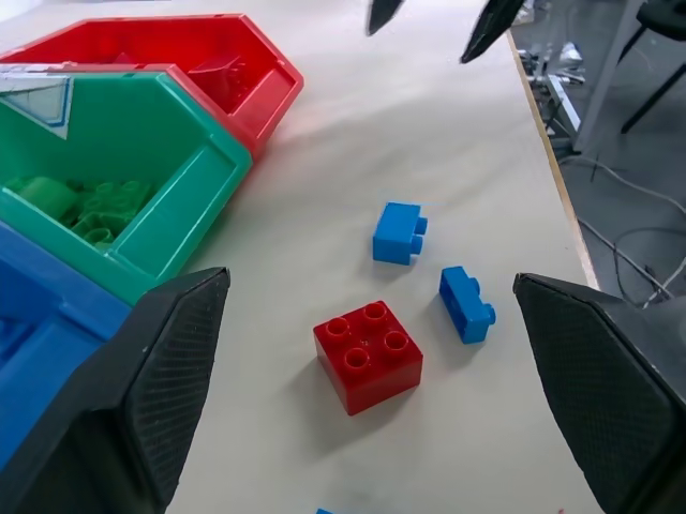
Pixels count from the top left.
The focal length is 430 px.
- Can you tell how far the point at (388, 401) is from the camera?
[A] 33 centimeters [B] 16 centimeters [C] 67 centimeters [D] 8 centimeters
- B
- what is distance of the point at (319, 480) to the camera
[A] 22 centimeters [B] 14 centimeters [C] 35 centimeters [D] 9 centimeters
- B
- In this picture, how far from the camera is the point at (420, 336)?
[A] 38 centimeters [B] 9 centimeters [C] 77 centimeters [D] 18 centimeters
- D
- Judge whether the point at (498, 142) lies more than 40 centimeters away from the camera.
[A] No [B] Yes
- A
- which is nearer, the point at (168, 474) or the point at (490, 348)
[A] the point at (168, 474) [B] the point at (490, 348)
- A
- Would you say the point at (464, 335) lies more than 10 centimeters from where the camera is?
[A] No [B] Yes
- B
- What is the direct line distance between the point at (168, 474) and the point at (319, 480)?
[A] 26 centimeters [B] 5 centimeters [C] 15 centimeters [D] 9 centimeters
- D
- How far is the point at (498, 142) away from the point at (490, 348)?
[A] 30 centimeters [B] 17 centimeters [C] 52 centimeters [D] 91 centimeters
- B
